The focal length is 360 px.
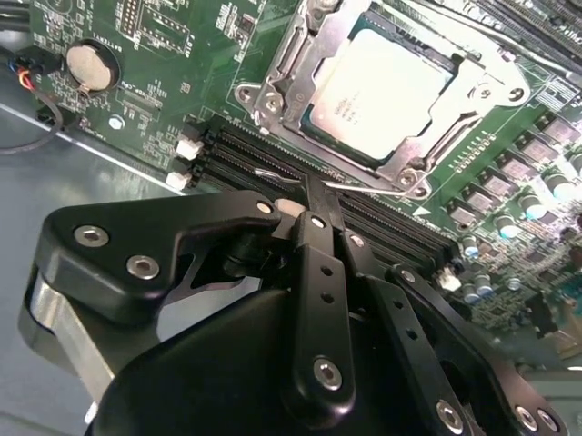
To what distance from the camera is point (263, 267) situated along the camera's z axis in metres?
0.114

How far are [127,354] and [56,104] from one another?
0.499 feet

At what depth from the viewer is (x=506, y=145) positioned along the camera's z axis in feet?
0.512

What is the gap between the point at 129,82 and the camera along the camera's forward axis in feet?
0.548

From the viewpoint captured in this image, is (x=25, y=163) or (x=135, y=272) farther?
(x=25, y=163)

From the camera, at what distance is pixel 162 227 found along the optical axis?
82mm

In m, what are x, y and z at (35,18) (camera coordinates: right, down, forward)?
(-0.111, -0.087, 0.156)

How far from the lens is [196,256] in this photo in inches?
3.71

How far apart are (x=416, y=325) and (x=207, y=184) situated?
0.450 feet

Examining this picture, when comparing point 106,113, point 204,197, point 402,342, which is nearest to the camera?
point 402,342

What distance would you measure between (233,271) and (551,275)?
185mm

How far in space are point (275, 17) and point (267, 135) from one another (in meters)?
0.051

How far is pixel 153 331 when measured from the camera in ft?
0.231

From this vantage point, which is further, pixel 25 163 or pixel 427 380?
pixel 25 163

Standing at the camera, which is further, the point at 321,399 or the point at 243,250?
the point at 243,250

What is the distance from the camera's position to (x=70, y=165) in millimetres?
175

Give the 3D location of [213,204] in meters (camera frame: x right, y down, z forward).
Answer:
(-0.021, -0.003, 0.100)

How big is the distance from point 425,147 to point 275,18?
3.22 inches

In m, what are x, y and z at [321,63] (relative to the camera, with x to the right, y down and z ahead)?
(0.012, -0.060, 0.140)

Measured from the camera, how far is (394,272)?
11.7cm

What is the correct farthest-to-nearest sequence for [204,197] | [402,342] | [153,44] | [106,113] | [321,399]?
[106,113] → [153,44] → [204,197] → [402,342] → [321,399]

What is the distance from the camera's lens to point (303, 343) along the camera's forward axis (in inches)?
2.61

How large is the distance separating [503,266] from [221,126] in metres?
0.170
